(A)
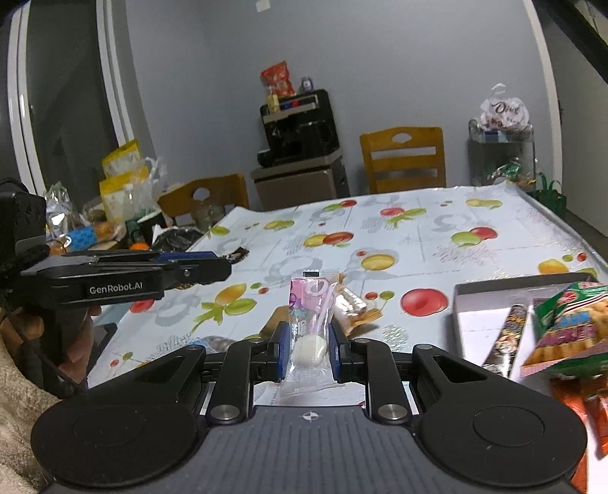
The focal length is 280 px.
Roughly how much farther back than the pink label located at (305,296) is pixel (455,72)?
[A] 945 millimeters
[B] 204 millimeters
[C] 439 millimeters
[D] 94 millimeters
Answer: A
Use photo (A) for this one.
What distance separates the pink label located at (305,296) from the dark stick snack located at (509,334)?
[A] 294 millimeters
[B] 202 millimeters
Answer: B
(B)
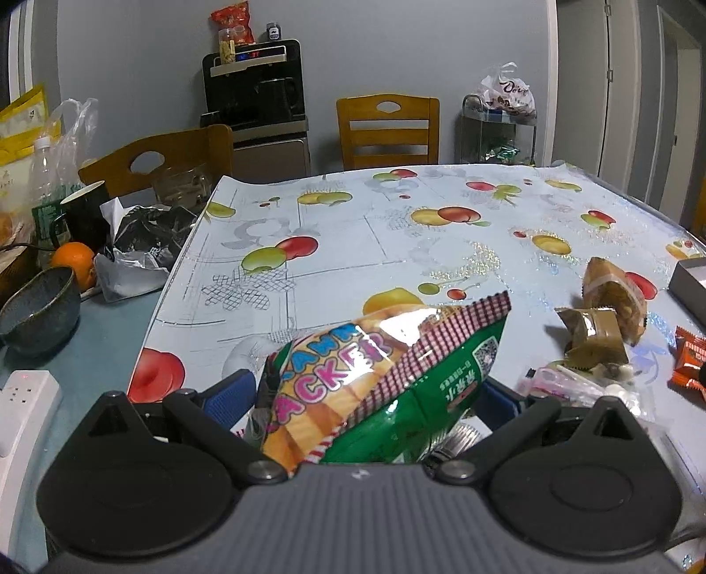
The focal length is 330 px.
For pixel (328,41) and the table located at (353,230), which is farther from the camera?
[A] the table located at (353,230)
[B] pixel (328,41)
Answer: B
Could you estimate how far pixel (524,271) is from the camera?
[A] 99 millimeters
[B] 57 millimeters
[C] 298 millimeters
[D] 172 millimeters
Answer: C
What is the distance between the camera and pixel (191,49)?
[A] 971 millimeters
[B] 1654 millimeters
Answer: A
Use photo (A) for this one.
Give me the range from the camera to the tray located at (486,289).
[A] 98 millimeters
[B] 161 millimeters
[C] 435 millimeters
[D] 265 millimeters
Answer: D
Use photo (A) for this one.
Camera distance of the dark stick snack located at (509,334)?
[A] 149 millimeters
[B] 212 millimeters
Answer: B
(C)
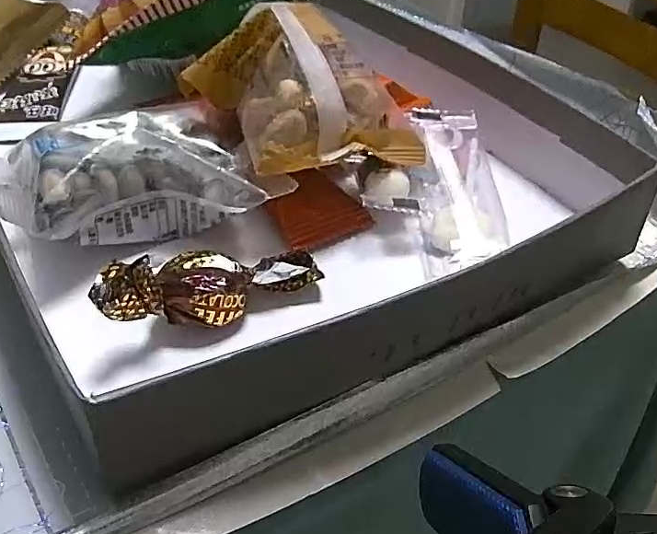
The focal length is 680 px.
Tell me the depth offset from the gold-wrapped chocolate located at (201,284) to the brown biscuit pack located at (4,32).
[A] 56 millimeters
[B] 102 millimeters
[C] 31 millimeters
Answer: B
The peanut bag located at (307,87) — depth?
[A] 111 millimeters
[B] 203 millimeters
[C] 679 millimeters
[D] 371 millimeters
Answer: B
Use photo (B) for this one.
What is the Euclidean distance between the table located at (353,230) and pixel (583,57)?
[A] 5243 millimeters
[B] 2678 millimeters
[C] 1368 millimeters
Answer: B
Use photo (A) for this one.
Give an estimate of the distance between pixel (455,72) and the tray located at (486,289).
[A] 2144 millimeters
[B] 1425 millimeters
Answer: B
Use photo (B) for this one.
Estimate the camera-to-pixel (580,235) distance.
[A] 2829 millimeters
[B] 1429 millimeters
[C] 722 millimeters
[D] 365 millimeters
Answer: D
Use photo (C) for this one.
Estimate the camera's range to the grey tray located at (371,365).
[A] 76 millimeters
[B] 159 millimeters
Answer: B
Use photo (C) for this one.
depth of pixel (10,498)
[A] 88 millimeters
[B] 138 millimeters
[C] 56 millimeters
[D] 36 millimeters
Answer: B
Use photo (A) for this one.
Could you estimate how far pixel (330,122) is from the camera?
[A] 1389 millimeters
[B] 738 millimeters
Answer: A
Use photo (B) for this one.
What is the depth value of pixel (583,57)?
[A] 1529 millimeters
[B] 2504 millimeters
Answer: A
